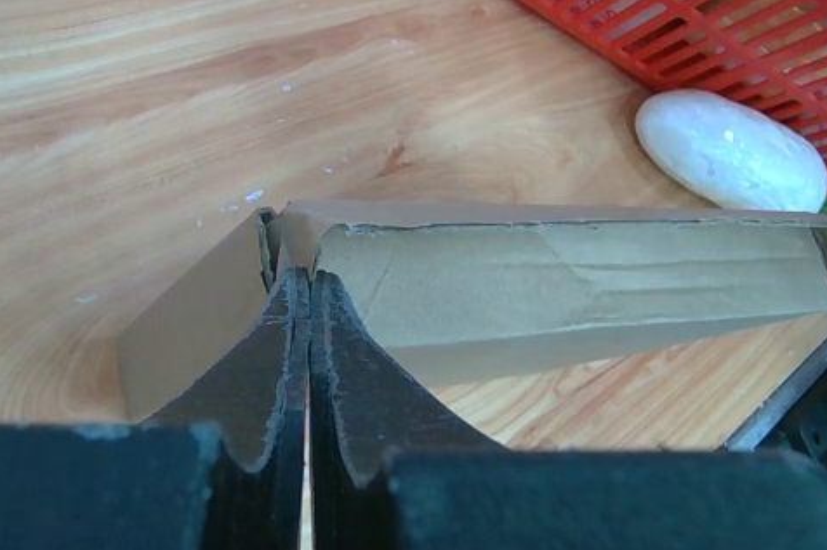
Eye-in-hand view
**How big is the sideways gap from the hand to the box at pixel <574, 280>, and which way in inches?**
Around 2.7 in to the right.

**How far from the camera would you say the box at pixel <574, 280> is in inches?**
Roughly 7.6 in.

